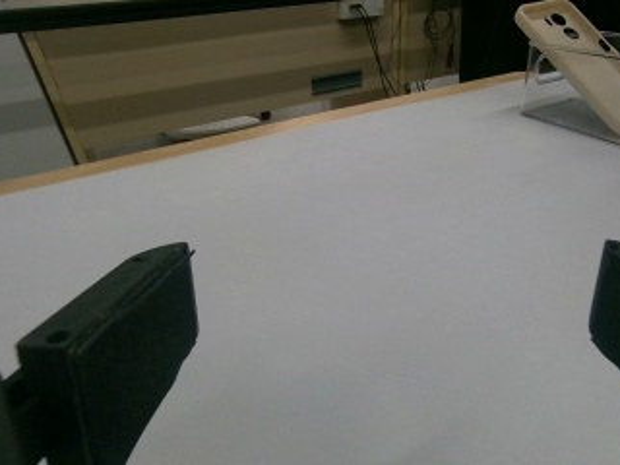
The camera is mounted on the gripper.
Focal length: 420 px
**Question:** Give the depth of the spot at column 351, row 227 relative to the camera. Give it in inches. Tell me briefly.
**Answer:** The spot at column 351, row 227 sits about 10.9 inches away.

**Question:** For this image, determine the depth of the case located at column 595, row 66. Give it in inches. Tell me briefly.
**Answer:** That's 15.1 inches.

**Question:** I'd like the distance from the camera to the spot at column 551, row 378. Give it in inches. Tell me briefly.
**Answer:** Looks like 6.5 inches.

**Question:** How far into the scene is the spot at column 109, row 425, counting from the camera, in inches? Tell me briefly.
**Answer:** I'd say 2.6 inches.

